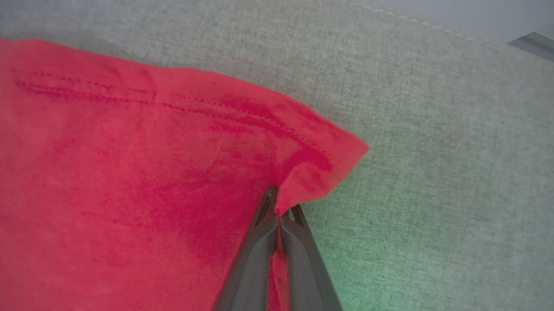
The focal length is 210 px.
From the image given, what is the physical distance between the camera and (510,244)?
108 mm

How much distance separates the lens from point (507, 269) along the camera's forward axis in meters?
0.106

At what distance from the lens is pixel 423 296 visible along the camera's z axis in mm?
107

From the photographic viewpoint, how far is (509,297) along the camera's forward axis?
0.345 ft

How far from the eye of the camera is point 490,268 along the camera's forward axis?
0.109 meters

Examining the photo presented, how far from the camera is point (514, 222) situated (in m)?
0.110
